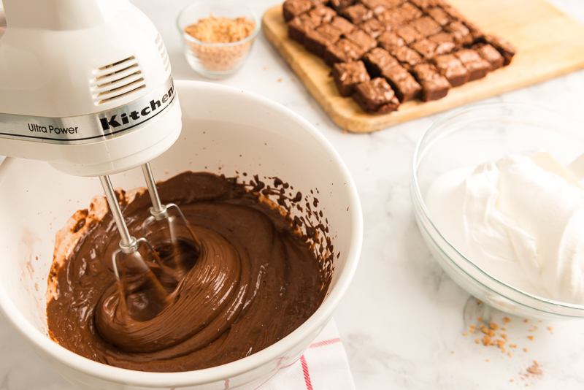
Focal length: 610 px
At what distance from the camera does the cut brownie piece @ (376, 96) appear?
(A) 49.4 cm (B) 87.9 cm
A
Determine the physical width of the cut brownie piece @ (376, 96).
(A) 3.8 cm (B) 2.4 cm (C) 5.9 cm
A
